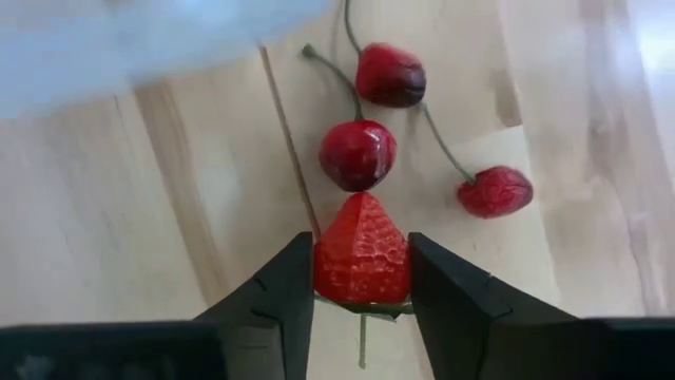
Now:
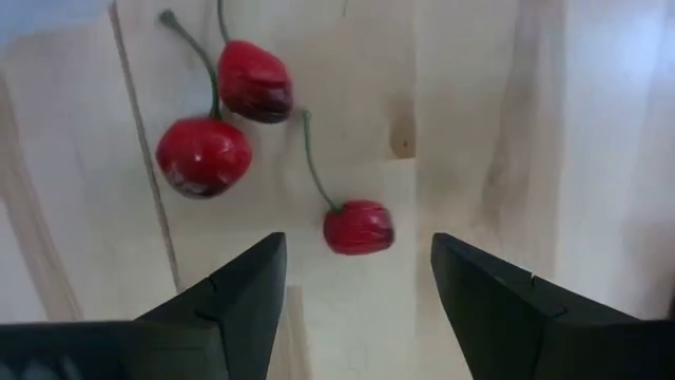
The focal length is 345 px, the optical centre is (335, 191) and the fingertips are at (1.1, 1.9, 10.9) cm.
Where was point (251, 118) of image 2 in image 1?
[392, 106]
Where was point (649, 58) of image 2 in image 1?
out of view
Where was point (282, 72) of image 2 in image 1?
[413, 58]
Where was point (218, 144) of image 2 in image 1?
[370, 139]
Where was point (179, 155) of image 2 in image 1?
[339, 155]
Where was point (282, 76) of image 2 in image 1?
[416, 60]
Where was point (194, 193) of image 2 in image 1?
[356, 186]
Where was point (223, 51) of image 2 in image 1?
[359, 55]
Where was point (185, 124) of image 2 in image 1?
[339, 127]
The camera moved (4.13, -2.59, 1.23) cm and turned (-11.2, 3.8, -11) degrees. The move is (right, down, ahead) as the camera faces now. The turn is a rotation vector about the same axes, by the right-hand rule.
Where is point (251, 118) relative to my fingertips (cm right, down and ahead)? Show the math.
Match in image 1: (392, 106)
Lens distortion: small
Without the rotation = (392, 106) rotated by (11.2, -3.8, 11) degrees = (395, 43)
Disparity in x = 395 - 251 = 144 px
Pixels from centre = 395 - 335 = 60 px
Depth = (focal length * move right - pixels from centre * move ahead) / disparity = (345 * 4.13 - 60 * 1.23) / 144 = (1424.85 - 73.8) / 144 = 1351.05 / 144 = 9.4 cm
Right of the camera = (x - centre x) * depth / focal length = (251 - 335) * 9.4 / 345 = -2.3 cm
Down from the camera = (y - centre y) * depth / focal length = (118 - 191) * 9.4 / 345 = -2.0 cm
From the fingertips = (right, down, depth) - fingertips = (-2.3, -2.0, 9.4) - (1.1, 1.9, 10.9) = (-3.4, -3.9, -1.5) cm
Between the fingers? no
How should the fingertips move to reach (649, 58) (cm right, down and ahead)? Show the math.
Match in image 1: out of view, so can't triangulate
Depth ≈ 11.7 cm
Right of the camera ≈ 10.8 cm
Down from the camera ≈ -4.6 cm
From the fingertips = (right, down, depth) - fingertips = (10.8, -4.6, 11.7) - (1.1, 1.9, 10.9) = (9.7, -6.5, 0.8) cm
Between the fingers? no
